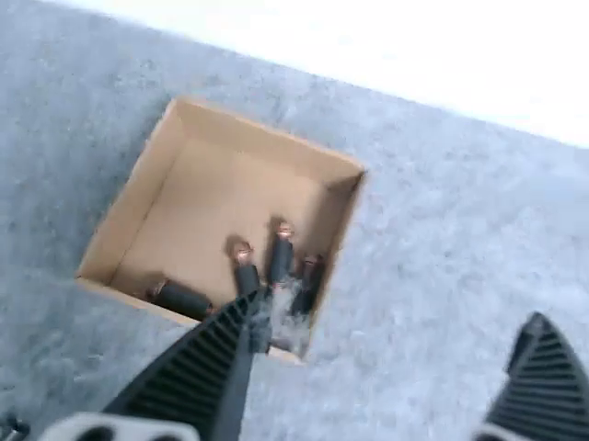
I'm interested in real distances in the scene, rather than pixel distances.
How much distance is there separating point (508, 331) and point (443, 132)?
7.10 inches

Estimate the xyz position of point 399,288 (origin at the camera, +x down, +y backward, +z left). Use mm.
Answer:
(54, -333, -76)

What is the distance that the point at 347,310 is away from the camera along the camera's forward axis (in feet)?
1.060

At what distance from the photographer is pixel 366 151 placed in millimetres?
370

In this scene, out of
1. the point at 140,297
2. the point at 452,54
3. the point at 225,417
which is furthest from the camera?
the point at 452,54

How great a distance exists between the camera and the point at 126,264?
12.36 inches

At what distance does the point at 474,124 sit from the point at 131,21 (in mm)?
333

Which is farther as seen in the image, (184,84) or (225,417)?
(184,84)

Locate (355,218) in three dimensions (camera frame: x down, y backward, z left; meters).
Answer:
(-0.002, -0.348, -0.042)

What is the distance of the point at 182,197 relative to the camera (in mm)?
336

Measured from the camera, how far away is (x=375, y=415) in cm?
30.1

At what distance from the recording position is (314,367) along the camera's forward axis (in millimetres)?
308

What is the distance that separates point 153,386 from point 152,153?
24.3cm

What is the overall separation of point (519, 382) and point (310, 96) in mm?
333

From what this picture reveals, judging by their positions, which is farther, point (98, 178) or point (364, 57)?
point (364, 57)

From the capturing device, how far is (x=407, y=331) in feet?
1.059

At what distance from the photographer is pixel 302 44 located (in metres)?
0.378

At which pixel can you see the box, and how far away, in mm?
[213, 197], 339 mm
